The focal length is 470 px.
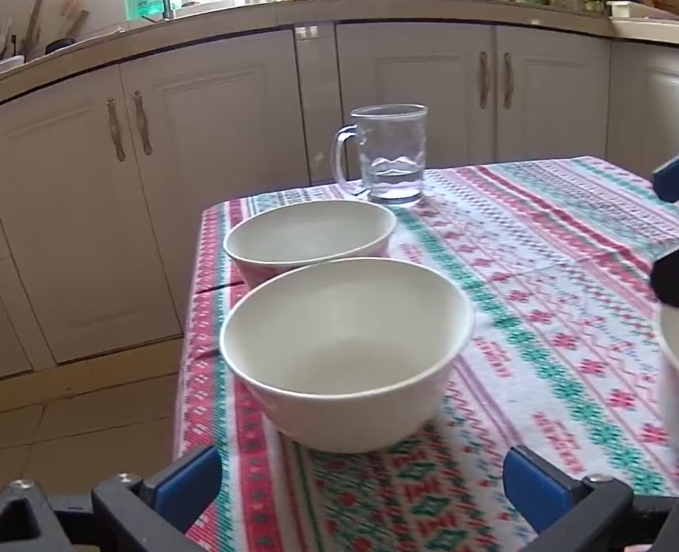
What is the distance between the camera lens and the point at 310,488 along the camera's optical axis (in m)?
0.188

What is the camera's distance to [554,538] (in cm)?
6.4

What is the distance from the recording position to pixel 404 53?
982 millimetres

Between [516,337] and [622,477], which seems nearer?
[622,477]

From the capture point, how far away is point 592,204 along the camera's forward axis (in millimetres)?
463

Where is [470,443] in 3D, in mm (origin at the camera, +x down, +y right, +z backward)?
(75, 60, -200)

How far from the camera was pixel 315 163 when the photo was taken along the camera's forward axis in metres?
1.055

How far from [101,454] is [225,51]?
0.929 meters

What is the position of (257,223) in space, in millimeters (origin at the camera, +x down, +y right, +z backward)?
(-39, -59, -339)

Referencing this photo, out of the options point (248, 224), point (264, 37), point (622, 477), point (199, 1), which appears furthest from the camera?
point (199, 1)

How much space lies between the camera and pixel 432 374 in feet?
0.558

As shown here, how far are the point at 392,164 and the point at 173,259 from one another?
29.20 inches

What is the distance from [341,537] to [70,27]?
5.117 ft

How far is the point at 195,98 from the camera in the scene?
0.929 metres

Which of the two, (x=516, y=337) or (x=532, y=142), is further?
(x=532, y=142)

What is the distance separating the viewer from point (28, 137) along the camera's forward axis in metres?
0.856

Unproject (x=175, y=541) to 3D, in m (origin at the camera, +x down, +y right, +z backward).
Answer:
(0.043, -0.028, -0.067)

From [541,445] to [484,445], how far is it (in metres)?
0.027

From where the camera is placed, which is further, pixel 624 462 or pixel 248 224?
pixel 248 224

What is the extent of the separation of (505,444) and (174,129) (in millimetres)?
951

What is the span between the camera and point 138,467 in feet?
2.980

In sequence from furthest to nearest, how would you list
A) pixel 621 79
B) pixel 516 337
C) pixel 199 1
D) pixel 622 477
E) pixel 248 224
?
pixel 199 1 → pixel 621 79 → pixel 248 224 → pixel 516 337 → pixel 622 477

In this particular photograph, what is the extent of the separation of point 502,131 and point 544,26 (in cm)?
30.3
